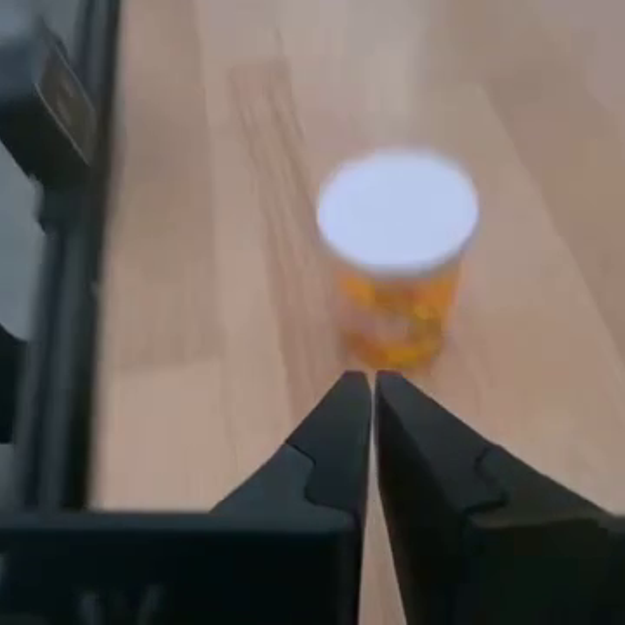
The breadth of the white cap is about 5cm.
The white cap has a depth from the camera of 17cm.
